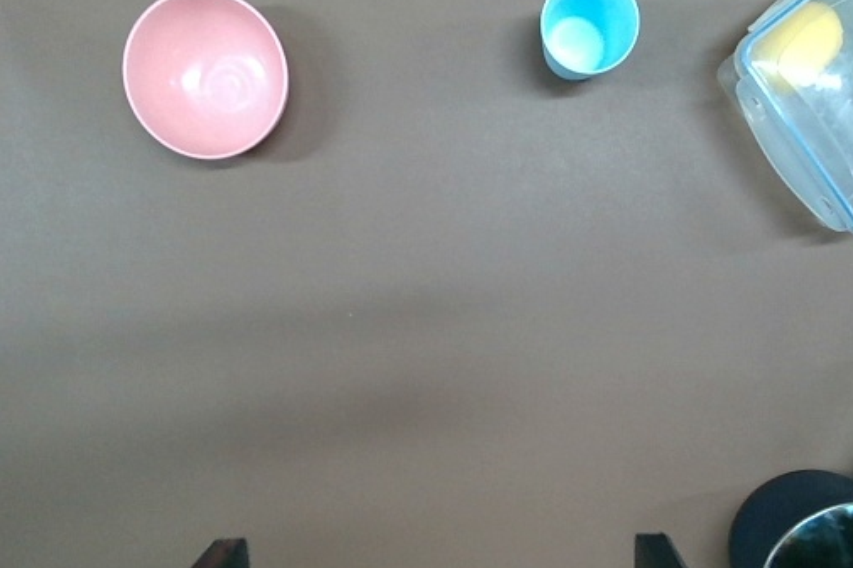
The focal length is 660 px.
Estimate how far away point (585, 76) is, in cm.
54.8
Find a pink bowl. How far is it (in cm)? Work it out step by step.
Location: (205, 58)
Endpoints: (124, 73), (287, 73)
Span in the image = 287 - 124 = 163 px
True span ≈ 13.3 cm
Depth = focal length · true span / span in the image = 660 · 13.3 / 163 = 53.9 cm
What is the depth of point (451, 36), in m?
0.58
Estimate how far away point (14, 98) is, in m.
0.58
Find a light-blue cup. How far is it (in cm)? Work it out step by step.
Location: (592, 10)
Endpoints: (541, 26), (639, 26)
Span in the image = 639 - 541 = 98 px
True span ≈ 8.4 cm
Depth = focal length · true span / span in the image = 660 · 8.4 / 98 = 56.6 cm
